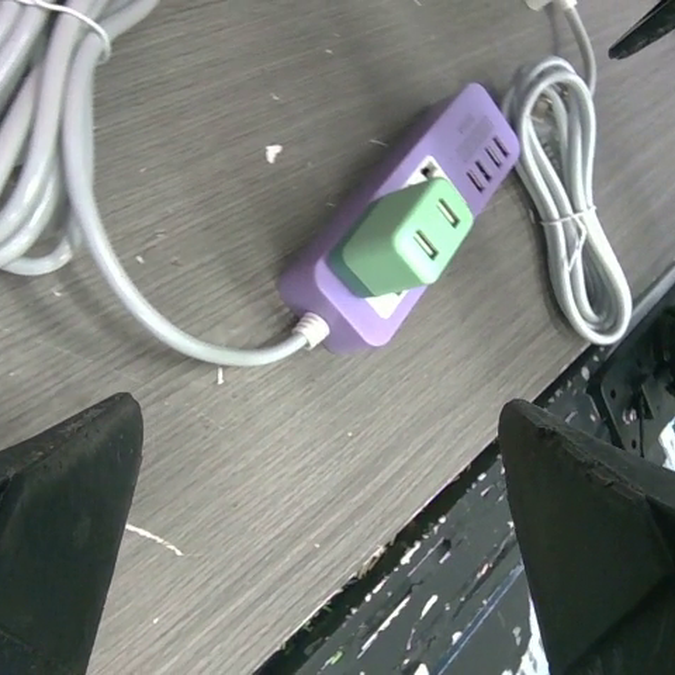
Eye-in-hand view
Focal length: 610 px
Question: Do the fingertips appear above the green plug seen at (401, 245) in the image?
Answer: no

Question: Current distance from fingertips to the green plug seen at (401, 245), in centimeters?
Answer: 9.1 cm

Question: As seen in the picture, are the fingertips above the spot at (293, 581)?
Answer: yes

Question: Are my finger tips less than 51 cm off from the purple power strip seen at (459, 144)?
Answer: yes

